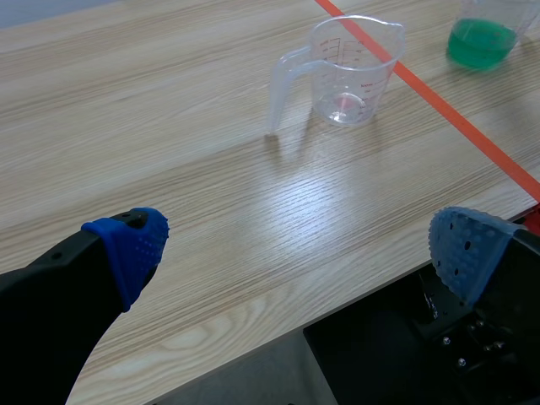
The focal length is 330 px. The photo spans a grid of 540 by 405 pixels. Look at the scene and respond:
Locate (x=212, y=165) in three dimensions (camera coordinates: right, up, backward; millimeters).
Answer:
(-64, 46, -352)

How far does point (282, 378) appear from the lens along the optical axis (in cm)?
88.7

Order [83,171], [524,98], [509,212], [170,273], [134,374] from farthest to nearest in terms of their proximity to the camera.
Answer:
[524,98] → [83,171] → [509,212] → [170,273] → [134,374]

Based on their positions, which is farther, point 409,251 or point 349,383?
point 349,383

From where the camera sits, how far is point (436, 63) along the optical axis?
1.434ft

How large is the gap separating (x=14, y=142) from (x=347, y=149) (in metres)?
0.377

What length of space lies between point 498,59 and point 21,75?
0.628 metres

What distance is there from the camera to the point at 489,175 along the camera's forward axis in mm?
336

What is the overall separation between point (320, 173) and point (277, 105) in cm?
8.3

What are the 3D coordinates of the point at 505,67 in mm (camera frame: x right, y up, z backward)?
(304, 184, -428)

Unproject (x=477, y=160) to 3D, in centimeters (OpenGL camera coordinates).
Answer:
(21.5, 5.1, -34.7)

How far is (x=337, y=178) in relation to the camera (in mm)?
339

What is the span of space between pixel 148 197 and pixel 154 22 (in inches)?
13.12

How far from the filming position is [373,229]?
0.307m

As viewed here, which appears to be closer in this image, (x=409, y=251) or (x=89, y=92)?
(x=409, y=251)

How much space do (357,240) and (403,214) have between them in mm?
54

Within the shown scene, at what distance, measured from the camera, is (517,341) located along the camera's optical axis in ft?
0.256

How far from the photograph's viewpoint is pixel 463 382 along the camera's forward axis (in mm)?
424

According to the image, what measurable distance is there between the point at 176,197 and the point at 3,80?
32.7 cm

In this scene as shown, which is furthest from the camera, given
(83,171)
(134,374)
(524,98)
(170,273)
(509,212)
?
(524,98)

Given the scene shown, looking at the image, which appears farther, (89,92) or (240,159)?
(89,92)

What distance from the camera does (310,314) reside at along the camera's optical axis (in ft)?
0.875

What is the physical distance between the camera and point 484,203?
0.319 meters
